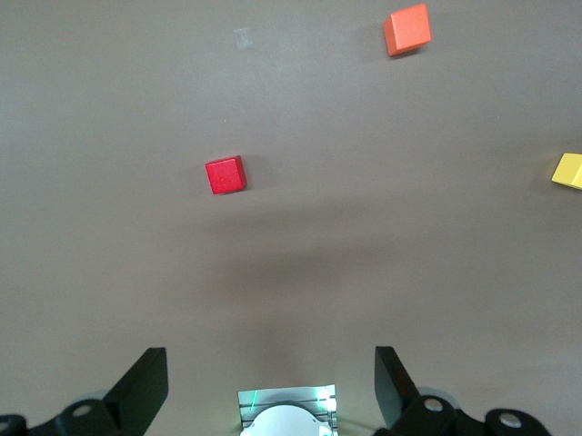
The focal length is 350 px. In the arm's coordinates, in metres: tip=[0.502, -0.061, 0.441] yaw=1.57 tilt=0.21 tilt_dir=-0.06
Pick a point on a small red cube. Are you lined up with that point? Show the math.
Small red cube: pixel (227, 177)
Going straight down, the gripper lands at: (290, 181)
Offset right in the image ≈ -0.096 m
Offset up in the image ≈ 0.017 m
Image right, in the arm's axes = (cos(yaw), sin(yaw)) = (cos(1.57), sin(1.57)) = (0.001, 1.000)
Image up, in the arm's axes = (-sin(yaw), cos(yaw)) = (-1.000, 0.001)
Move = offset right × image right + offset up × image up = -0.096 × (0.001, 1.000) + 0.017 × (-1.000, 0.001) = (-0.017, -0.096) m
New position = tip + move = (0.502, -0.061) + (-0.017, -0.096) = (0.485, -0.157) m
Distance to move = √((-0.017)² + (-0.096)²) = 0.097 m
Lined up (within 0.02 m)? 0.097 ≥ 0.02, so no
